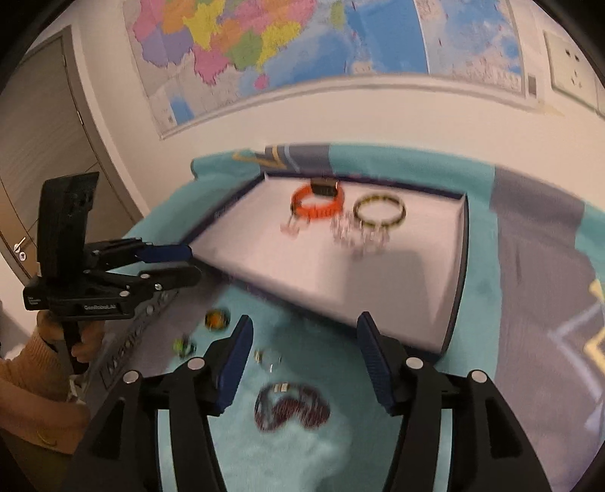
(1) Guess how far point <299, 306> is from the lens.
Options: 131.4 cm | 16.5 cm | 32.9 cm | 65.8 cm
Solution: 16.5 cm
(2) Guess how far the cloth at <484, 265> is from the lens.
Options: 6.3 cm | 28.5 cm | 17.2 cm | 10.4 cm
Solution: 17.2 cm
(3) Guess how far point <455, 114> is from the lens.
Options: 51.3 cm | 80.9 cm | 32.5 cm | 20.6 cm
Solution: 20.6 cm
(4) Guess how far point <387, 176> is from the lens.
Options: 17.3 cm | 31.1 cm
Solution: 31.1 cm
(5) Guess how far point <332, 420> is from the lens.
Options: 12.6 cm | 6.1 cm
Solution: 12.6 cm
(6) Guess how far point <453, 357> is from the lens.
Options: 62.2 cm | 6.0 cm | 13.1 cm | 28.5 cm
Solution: 13.1 cm
